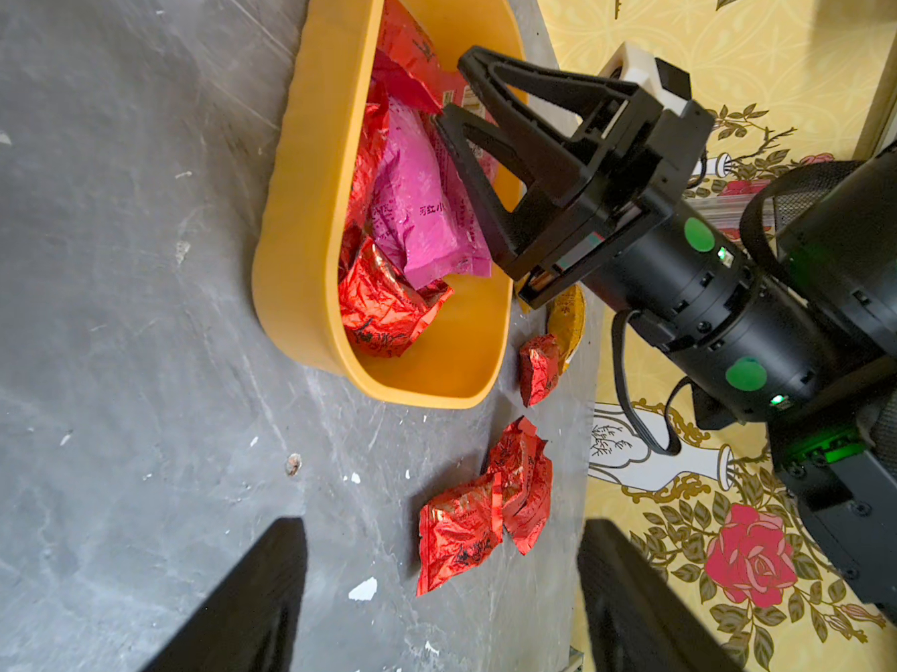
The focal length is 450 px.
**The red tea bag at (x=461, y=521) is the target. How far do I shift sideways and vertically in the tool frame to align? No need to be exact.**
19 millimetres right, 199 millimetres down

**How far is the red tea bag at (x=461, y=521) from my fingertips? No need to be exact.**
About 255 millimetres

